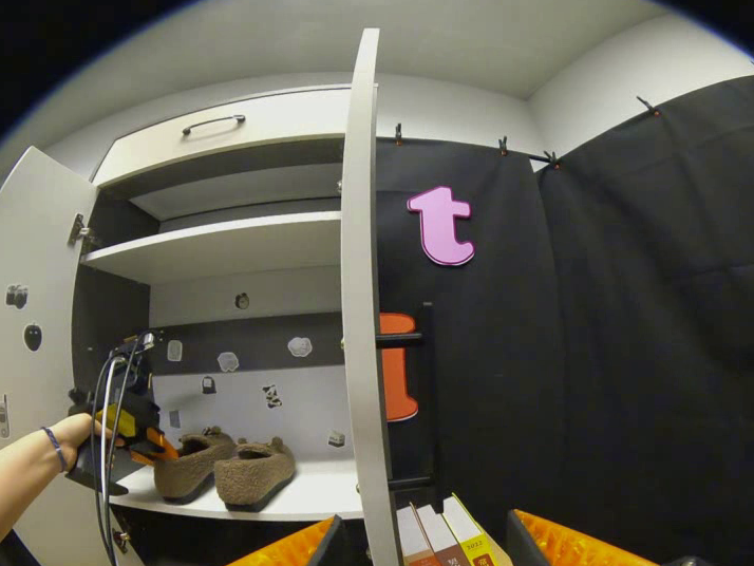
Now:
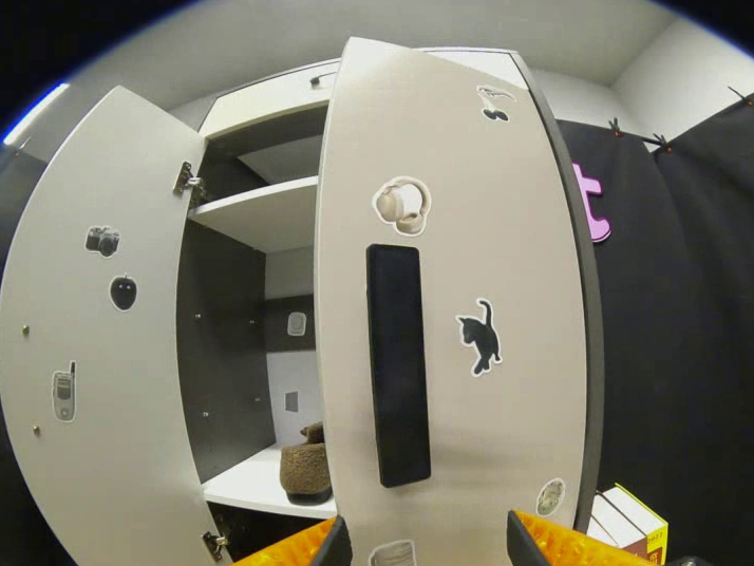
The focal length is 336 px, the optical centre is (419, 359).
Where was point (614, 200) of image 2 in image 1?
[482, 222]
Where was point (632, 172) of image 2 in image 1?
[508, 192]
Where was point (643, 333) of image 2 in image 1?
[500, 349]
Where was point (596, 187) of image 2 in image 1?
[465, 210]
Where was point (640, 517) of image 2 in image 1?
[461, 526]
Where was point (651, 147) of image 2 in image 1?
[537, 165]
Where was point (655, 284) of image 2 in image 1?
[515, 303]
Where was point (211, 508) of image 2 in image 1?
[114, 509]
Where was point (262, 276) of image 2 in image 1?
[147, 307]
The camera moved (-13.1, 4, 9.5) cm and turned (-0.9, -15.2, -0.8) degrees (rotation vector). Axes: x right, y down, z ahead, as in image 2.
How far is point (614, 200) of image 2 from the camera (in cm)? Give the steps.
Match in image 1: (482, 222)
Lens distortion: too large to triangulate
Estimated depth: about 76.4 cm
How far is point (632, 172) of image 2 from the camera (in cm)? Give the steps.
Match in image 1: (508, 192)
Lens distortion: too large to triangulate
Estimated depth: about 75.7 cm
